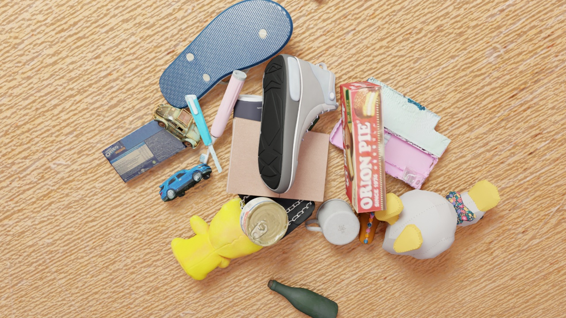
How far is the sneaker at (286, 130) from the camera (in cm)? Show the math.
Opposite edges: (288, 54), (279, 194)
Actual size across the view ~ 26.7 cm
Size in the image = sqrt((288 - 279)**2 + (194 - 54)**2) = 140 px
Focal length ~ 410 px
Distance = focal length * actual size / size in the image = 410 * 26.7 / 140 = 78.2 cm
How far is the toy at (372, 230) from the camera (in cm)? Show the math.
Opposite edges: (368, 212), (368, 243)
Actual size across the view ~ 6.7 cm
Size in the image = 243 - 212 = 31 px
Distance = focal length * actual size / size in the image = 410 * 6.7 / 31 = 88.6 cm
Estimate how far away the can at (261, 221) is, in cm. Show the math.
Opposite edges: (264, 197), (264, 246)
Actual size across the view ~ 9.4 cm
Size in the image = 246 - 197 = 49 px
Distance = focal length * actual size / size in the image = 410 * 9.4 / 49 = 78.7 cm
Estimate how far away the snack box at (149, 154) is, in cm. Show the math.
Opposite edges: (112, 167), (170, 133)
Actual size across the view ~ 13.6 cm
Size in the image = sqrt((170 - 112)**2 + (167 - 133)**2) = 67 px
Distance = focal length * actual size / size in the image = 410 * 13.6 / 67 = 83.2 cm
